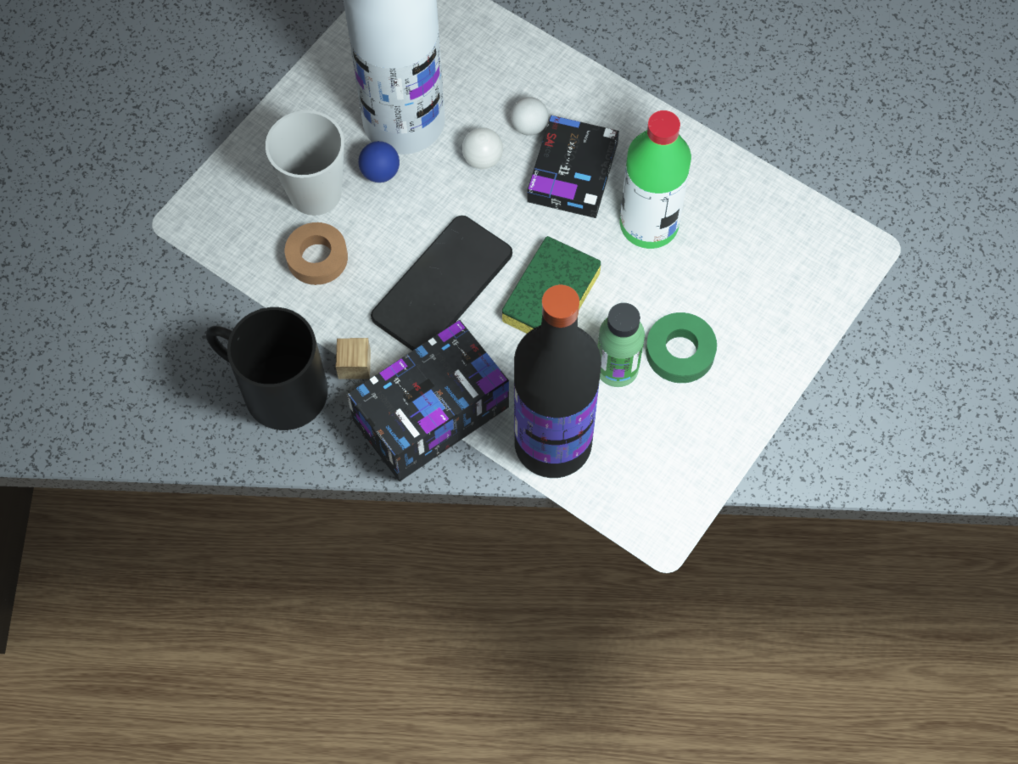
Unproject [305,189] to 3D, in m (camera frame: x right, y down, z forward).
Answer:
(-0.203, -0.192, 1.618)

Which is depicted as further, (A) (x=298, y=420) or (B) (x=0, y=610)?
(B) (x=0, y=610)

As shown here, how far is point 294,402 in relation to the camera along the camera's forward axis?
1.532 m

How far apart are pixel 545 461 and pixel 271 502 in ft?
2.714

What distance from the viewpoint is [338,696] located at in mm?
2148

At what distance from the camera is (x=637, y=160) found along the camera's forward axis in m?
1.543

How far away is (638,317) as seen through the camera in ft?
4.941

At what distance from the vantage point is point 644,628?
7.164 ft

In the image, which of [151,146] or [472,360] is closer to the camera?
[472,360]

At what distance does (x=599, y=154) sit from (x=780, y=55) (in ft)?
0.811

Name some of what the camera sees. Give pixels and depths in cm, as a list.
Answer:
- sponge [545, 274]: 162.2 cm
- box [429, 400]: 152.2 cm

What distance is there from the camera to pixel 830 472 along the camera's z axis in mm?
1563

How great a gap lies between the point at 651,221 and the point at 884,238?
0.824ft

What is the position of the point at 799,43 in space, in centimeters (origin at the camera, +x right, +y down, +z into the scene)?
(31.6, -36.8, 176.6)

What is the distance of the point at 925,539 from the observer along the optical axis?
2233mm

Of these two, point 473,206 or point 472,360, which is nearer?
point 472,360

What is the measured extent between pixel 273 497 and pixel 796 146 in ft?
3.057

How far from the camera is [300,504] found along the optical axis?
2258 millimetres
